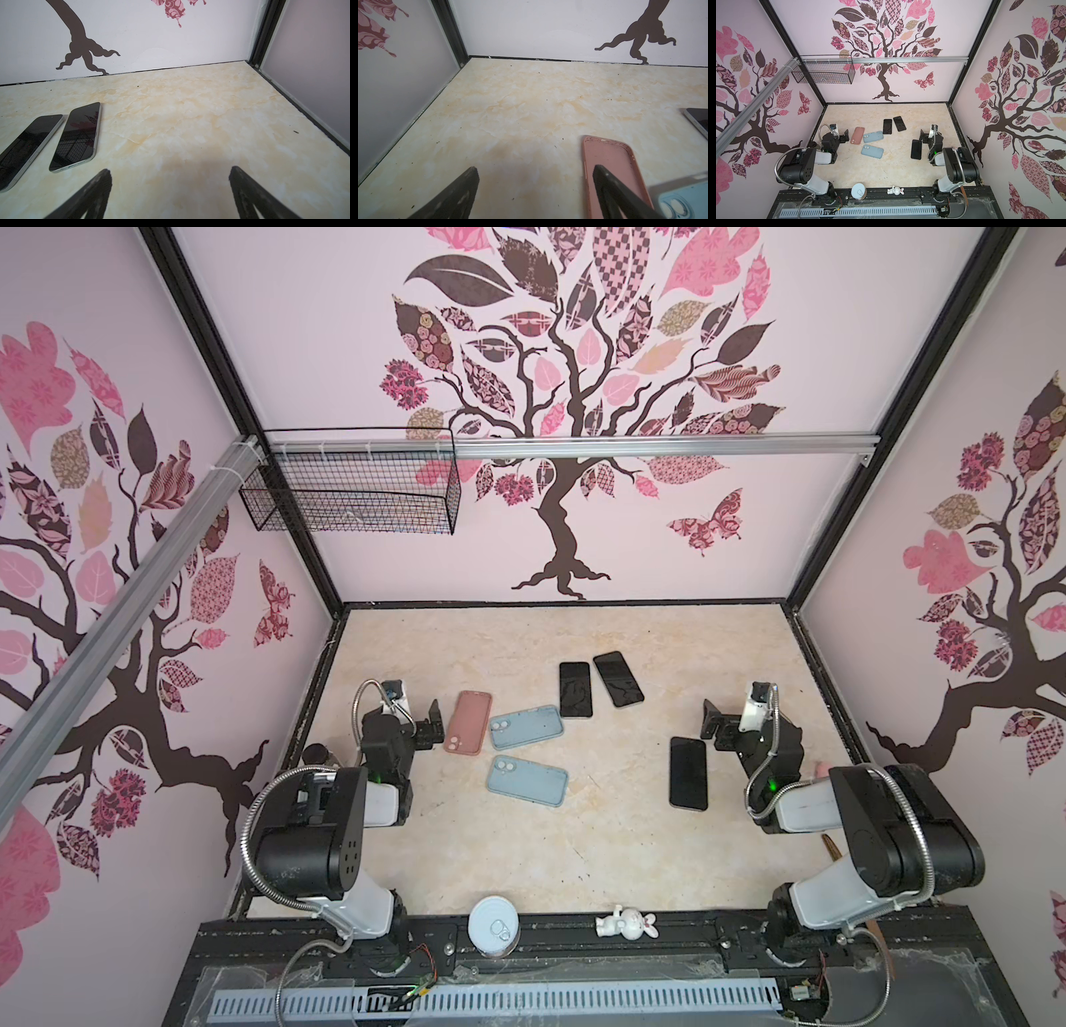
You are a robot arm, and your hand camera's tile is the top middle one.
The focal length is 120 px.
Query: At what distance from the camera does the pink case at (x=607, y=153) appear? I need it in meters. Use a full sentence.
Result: The distance between the lens and the pink case at (x=607, y=153) is 0.192m.
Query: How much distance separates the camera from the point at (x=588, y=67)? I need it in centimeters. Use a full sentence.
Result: The distance between the lens and the point at (x=588, y=67) is 38.3cm.
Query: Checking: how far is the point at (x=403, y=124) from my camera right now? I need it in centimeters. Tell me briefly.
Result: The point at (x=403, y=124) appears at a camera distance of 26.3cm.
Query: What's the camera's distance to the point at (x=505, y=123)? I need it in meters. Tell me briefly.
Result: Measured from the camera, the point at (x=505, y=123) is 0.230m away.
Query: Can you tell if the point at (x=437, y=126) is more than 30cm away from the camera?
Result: no
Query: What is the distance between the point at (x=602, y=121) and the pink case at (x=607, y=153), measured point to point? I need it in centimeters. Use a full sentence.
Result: In the real scene, the point at (x=602, y=121) and the pink case at (x=607, y=153) are separated by 6.5cm, point to point.
